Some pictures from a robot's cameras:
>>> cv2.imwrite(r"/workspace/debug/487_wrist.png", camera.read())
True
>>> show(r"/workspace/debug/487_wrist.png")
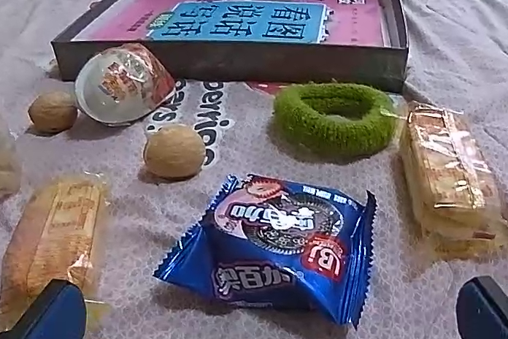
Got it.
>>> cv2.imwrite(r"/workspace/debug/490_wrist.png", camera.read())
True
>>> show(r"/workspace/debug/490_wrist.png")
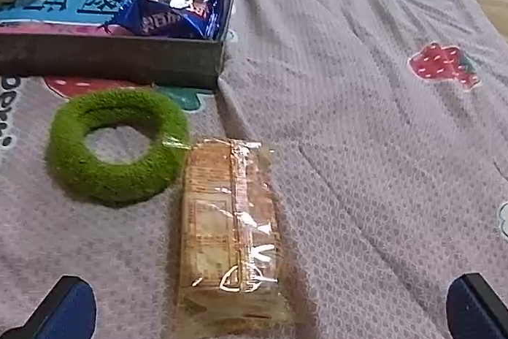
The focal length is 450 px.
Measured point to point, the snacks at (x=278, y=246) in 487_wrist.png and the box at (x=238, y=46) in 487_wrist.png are 20.4 cm apart.
